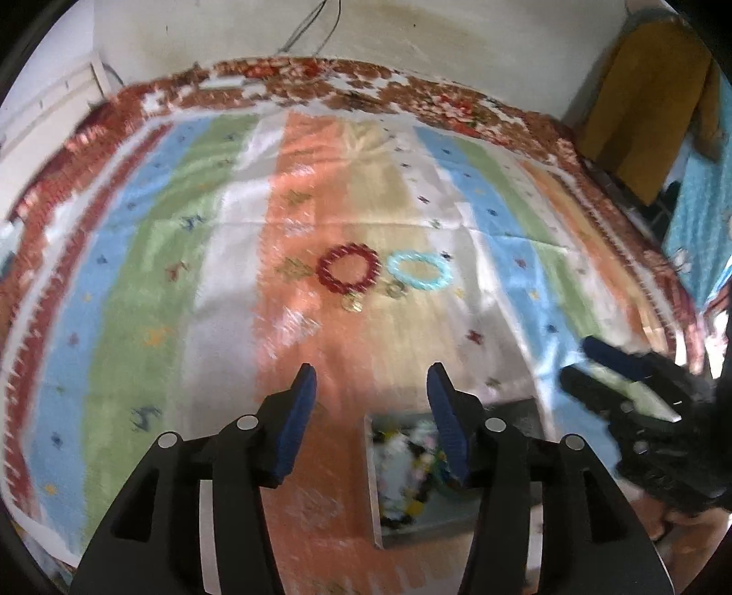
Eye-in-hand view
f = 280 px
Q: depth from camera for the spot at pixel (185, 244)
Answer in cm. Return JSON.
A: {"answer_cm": 28.0}
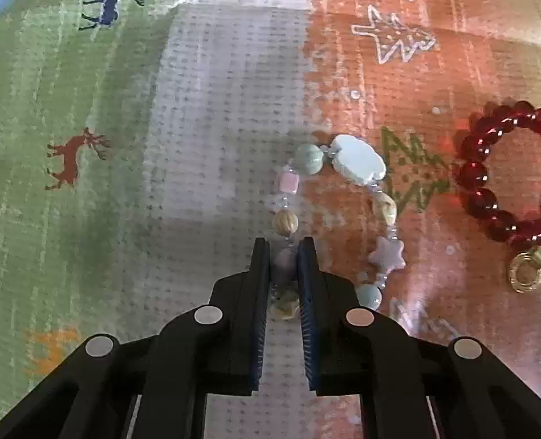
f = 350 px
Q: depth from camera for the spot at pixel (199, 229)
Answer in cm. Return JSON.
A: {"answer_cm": 12.7}
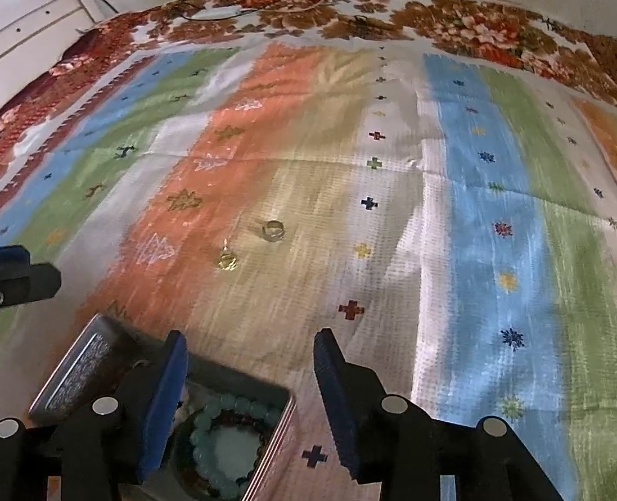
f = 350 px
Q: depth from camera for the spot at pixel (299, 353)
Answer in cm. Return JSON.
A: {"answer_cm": 24.3}
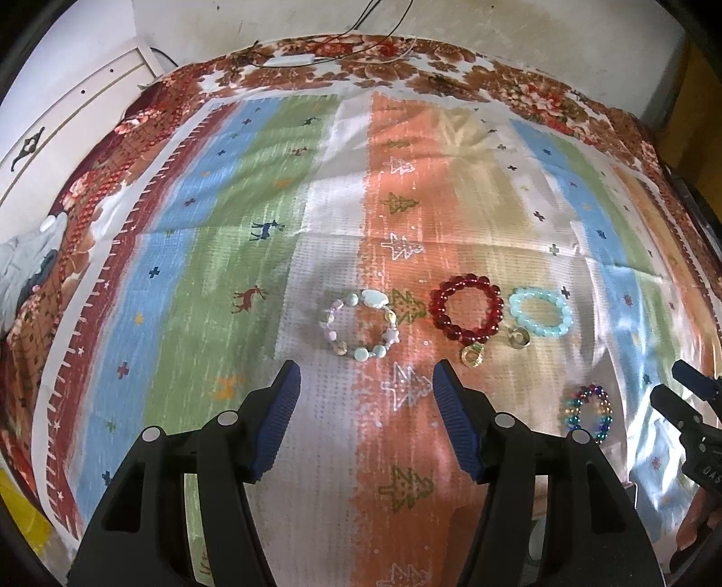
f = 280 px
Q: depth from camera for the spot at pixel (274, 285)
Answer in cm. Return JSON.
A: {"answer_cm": 24.4}
